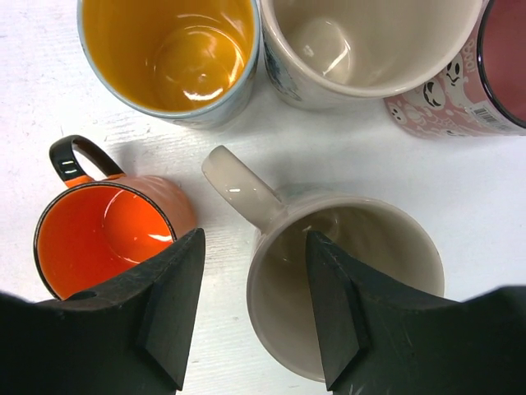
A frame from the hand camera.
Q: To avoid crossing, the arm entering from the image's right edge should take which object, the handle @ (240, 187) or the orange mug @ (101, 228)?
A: The handle
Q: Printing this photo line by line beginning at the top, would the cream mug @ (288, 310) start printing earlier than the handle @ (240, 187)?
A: No
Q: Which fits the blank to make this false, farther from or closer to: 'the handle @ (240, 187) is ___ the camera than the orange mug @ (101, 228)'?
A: Farther from
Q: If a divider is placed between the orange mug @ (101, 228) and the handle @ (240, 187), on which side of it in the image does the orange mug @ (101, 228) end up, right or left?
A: Left
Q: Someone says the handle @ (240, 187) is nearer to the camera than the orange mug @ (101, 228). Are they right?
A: Yes
